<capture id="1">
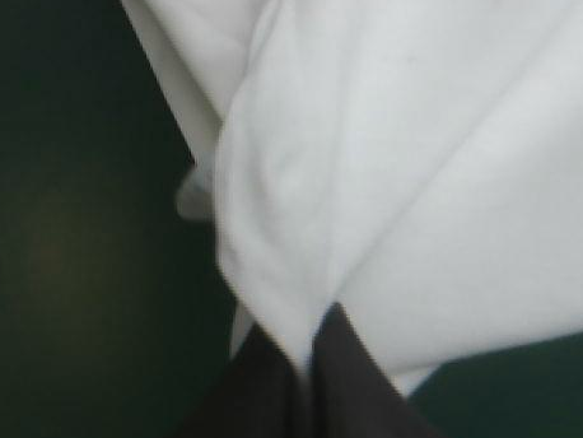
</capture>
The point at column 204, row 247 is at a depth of twenty centimetres.
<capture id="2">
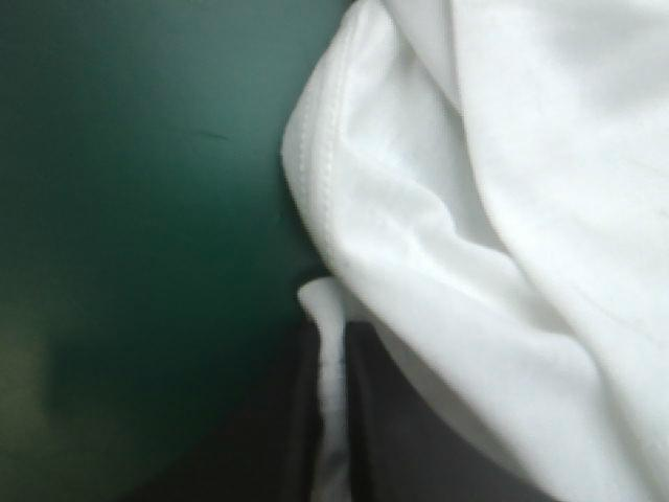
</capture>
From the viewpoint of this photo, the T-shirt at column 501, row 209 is twelve centimetres away.
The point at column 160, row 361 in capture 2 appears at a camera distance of eleven centimetres.
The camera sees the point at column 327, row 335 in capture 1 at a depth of ten centimetres.
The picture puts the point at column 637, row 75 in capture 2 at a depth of twelve centimetres.
